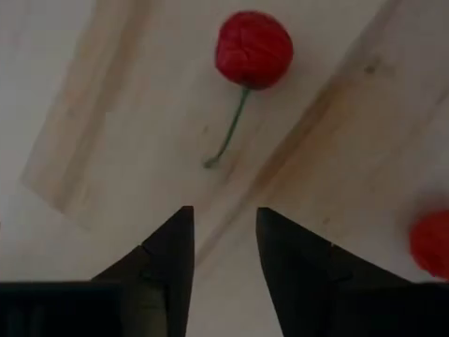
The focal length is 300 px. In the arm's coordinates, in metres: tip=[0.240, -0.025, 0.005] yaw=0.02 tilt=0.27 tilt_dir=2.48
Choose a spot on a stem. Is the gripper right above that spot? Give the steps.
Stem: at (212, 160)
Spot straight below the gripper: (231, 209)
Offset right in the image ≈ -0.008 m
Offset up in the image ≈ 0.021 m
Image right, in the arm's axes = (cos(yaw), sin(yaw)) = (cos(0.02), sin(0.02)) = (1.000, 0.020)
Image up, in the arm's axes = (-sin(yaw), cos(yaw)) = (-0.020, 1.000)
Move = offset right × image right + offset up × image up = -0.008 × (1.000, 0.020) + 0.021 × (-0.020, 1.000) = (-0.008, 0.021) m
New position = tip + move = (0.240, -0.025) + (-0.008, 0.021) = (0.232, -0.004) m
Distance to move = √((-0.008)² + 0.021²) = 0.022 m
Lined up (within 0.02 m)? 0.022 ≥ 0.02, so no
